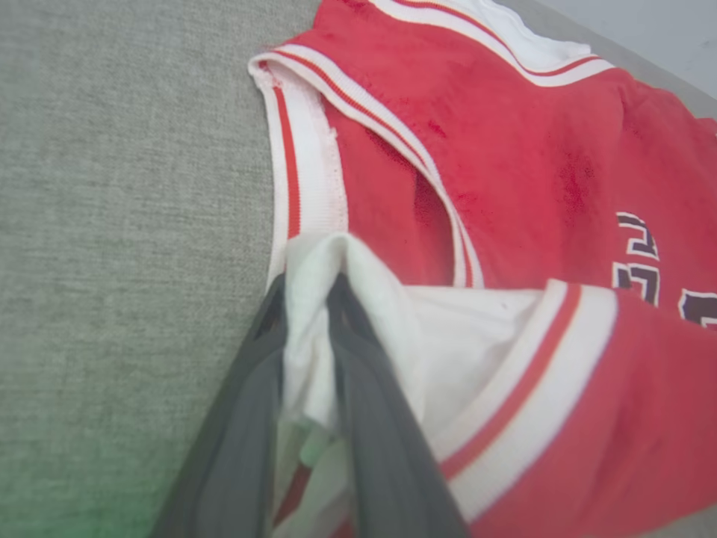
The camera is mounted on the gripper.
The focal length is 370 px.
the surface at [364, 161] z distance from camera (meters) = 0.127
distance from camera to the surface at [600, 113] (meters) = 0.187
distance the surface at [364, 161] to the surface at [600, 113] (meters) = 0.138
